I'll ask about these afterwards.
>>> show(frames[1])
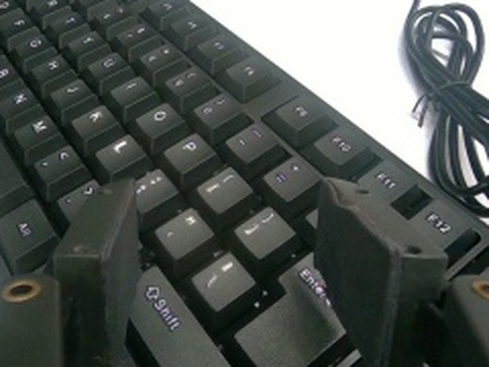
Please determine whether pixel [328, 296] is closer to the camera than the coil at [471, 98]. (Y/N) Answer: Y
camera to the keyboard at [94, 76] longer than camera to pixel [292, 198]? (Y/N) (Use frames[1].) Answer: Y
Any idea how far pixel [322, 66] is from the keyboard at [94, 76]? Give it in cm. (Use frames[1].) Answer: 10.4 centimeters
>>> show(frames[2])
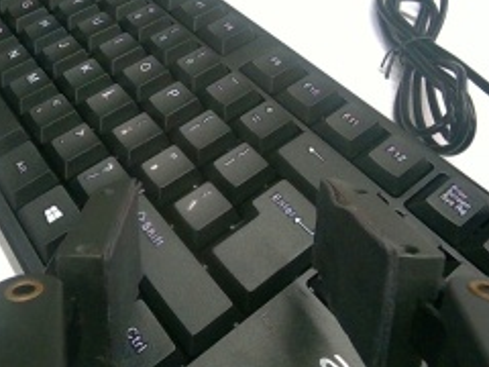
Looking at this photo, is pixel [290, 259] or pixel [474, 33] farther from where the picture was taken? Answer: pixel [474, 33]
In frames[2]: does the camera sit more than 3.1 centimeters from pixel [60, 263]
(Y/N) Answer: Y
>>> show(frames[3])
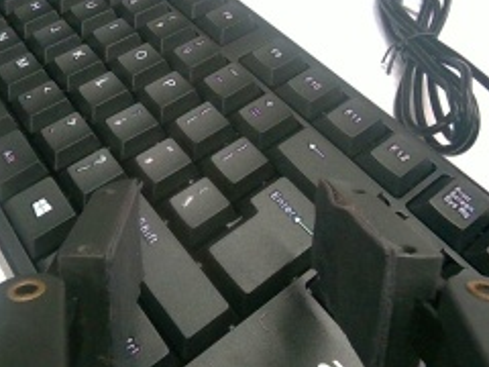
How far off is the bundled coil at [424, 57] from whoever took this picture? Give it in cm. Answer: 18.7 centimeters
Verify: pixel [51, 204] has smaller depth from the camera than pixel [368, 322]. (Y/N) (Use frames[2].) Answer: N
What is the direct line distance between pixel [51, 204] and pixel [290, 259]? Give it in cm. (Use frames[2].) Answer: 7.5 centimeters
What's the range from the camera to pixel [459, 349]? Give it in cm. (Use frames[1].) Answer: 6.5 centimeters
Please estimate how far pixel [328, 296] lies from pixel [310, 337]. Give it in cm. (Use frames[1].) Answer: 1.1 centimeters
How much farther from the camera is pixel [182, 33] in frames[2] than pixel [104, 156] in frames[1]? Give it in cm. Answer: 3.4 centimeters
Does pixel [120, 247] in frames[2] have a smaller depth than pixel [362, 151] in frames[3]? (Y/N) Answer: Y
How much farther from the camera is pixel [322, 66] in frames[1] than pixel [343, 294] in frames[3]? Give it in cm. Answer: 12.4 centimeters
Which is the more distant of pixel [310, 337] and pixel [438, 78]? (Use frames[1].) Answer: pixel [438, 78]
